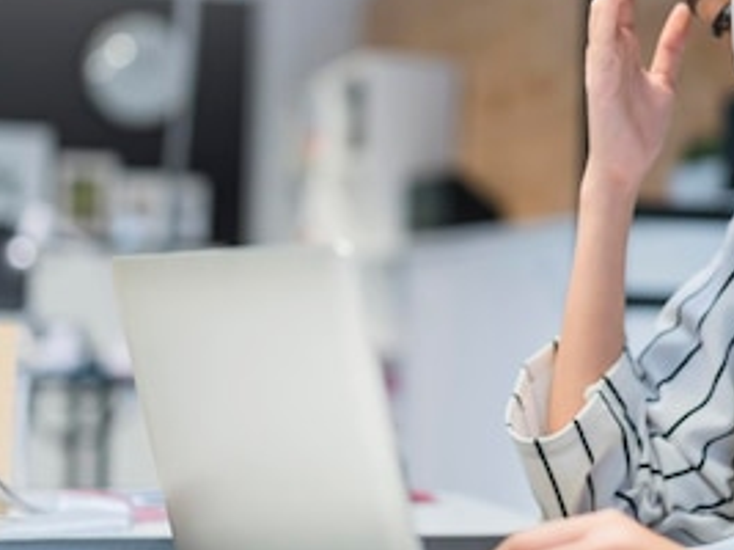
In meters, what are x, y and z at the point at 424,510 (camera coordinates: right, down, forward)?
(0.05, 0.21, 1.61)

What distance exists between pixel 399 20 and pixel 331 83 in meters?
0.69

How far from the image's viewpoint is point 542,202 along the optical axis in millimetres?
6749

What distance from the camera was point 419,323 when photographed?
683cm

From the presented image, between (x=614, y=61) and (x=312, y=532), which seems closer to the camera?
(x=312, y=532)

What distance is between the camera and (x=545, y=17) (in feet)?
22.0

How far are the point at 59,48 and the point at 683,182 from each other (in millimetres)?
5319

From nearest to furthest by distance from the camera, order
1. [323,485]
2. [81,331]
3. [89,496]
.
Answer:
[323,485]
[89,496]
[81,331]

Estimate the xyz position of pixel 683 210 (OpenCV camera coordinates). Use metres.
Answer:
(0.62, -0.13, 3.41)

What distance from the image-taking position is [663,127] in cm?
137

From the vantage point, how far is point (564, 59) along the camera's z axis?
646cm

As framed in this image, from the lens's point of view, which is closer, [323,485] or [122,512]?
[323,485]

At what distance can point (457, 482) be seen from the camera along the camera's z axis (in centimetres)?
558

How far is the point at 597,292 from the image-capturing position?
130 cm

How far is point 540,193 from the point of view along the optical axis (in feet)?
22.2

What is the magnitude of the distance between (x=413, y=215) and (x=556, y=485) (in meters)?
6.29

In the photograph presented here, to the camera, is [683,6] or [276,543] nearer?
[276,543]

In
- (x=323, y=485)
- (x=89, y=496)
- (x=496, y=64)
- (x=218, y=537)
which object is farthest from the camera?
(x=496, y=64)

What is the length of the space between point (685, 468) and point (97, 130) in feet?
26.6

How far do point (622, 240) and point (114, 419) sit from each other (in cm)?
380

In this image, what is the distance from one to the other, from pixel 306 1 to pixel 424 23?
48.5 inches

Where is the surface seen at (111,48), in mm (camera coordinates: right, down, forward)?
(-1311, -1165, 9063)

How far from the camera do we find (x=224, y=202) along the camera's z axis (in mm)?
9396
